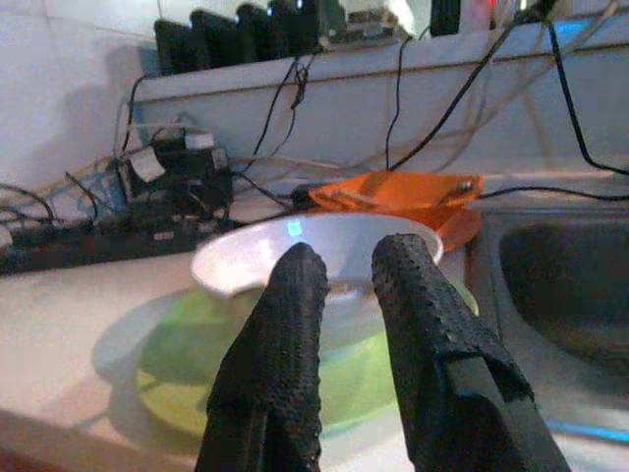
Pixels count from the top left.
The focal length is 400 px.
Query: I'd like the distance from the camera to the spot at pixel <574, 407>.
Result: 20.4 centimeters
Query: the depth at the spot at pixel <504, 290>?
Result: 34.2 centimeters
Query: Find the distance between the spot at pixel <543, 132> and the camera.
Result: 56.1 centimeters
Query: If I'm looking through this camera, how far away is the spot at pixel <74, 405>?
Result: 24.4 centimeters
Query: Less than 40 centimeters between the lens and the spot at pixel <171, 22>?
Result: no
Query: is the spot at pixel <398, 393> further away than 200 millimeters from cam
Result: no
